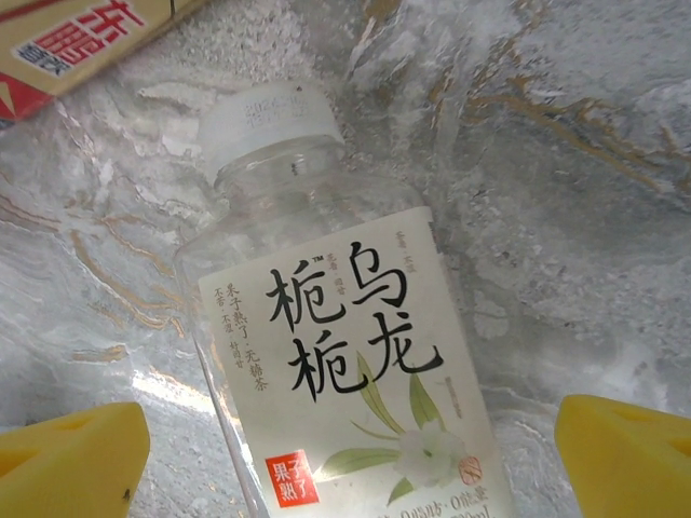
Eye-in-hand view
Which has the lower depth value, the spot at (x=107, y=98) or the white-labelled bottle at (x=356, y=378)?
The white-labelled bottle at (x=356, y=378) is nearer the lens.
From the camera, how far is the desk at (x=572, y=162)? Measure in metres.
The depth is 0.136m.
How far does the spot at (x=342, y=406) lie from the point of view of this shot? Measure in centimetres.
Roughly 9.9cm.
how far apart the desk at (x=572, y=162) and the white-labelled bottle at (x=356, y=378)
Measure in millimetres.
~100mm
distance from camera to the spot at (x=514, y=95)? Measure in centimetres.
The depth is 13.7cm.
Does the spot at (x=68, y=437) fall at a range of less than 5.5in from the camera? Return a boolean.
True
